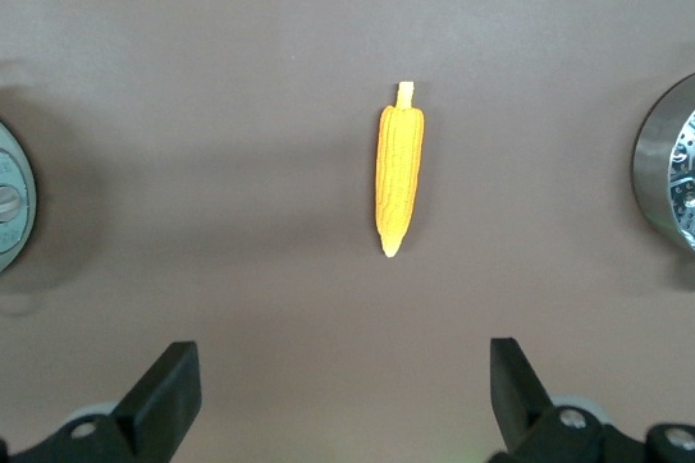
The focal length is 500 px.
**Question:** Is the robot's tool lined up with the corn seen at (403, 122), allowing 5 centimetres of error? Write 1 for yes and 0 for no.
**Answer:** 0

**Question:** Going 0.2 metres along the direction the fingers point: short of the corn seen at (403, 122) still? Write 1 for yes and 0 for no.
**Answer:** 1

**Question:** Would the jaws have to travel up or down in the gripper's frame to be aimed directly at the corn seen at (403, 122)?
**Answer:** up

